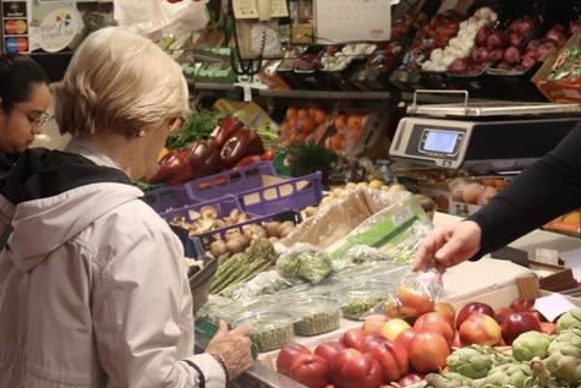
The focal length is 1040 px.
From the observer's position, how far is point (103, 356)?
83.6 inches

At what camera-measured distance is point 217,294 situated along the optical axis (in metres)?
3.29

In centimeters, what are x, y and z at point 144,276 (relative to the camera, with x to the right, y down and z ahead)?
(-28, 16, 204)

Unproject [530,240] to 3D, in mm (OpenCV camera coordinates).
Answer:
(866, 167, 3722)

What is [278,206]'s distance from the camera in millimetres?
4263

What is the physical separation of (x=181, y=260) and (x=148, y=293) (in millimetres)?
138

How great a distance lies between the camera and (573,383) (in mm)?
2029

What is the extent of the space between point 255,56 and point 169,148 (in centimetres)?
140

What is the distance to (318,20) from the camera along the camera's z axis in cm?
582

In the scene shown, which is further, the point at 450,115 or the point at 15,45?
the point at 15,45

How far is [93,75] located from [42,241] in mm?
362

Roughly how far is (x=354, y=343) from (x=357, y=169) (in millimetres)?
2797

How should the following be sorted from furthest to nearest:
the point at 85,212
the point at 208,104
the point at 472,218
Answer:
the point at 208,104 > the point at 472,218 > the point at 85,212

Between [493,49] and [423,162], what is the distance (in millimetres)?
2000

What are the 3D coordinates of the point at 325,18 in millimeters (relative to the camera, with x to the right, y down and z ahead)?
(199, -974, 5857)

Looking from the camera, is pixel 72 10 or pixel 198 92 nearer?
pixel 72 10

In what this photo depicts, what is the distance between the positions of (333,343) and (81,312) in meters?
0.72

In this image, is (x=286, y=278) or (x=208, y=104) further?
(x=208, y=104)

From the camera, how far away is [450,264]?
2866 mm

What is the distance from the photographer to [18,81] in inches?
140

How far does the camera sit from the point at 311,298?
2.98 m

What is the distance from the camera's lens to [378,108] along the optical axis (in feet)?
21.7

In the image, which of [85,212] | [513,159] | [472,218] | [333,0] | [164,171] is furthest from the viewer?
[333,0]
